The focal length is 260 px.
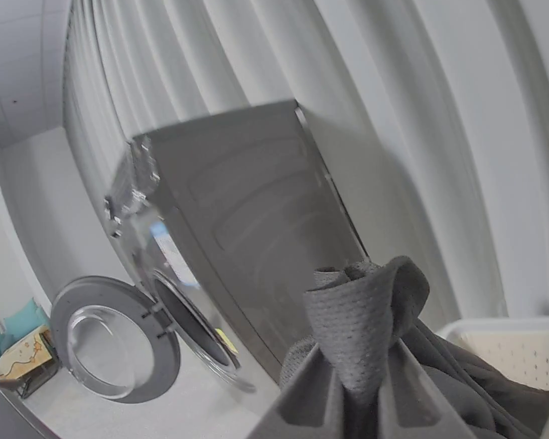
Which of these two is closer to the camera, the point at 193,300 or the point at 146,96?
the point at 193,300

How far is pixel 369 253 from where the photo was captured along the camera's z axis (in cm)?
69.0

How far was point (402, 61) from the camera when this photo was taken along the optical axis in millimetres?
425

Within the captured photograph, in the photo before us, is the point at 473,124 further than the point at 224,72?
No

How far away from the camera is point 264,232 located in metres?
0.501

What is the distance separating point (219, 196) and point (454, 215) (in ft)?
1.638

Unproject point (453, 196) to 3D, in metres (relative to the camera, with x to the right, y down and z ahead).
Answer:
(0.393, -0.045, 0.486)

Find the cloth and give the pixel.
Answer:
[364, 327]

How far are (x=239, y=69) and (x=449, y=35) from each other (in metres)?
0.615

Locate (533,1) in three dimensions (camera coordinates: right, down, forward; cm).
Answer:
(41.0, -37.4, 19.8)

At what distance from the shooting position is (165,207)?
0.397m

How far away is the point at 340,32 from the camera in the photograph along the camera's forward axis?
503 mm

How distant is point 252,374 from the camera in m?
0.516

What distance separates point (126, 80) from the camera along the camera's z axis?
50.18 inches

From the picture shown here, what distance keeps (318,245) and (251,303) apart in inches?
8.26

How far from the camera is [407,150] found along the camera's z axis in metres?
0.480

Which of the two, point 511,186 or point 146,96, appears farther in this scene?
point 146,96

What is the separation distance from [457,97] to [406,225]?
0.355 m
